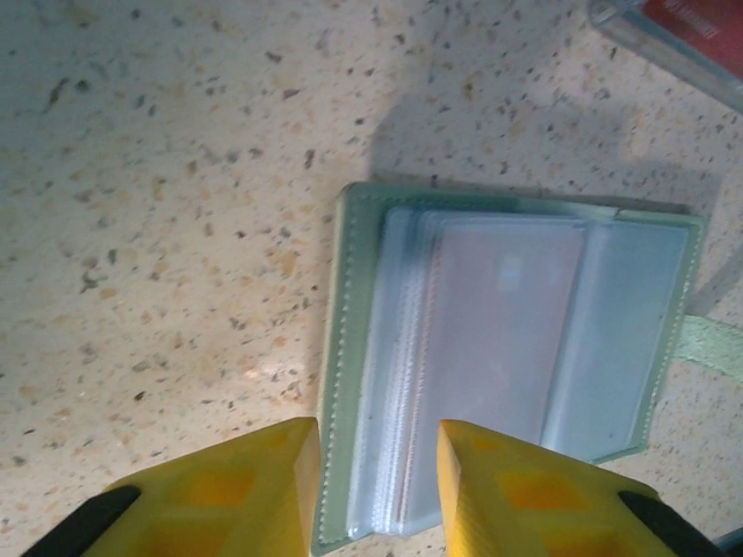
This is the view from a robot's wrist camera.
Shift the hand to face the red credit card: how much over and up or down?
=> right by 4.1 inches, up by 3.1 inches
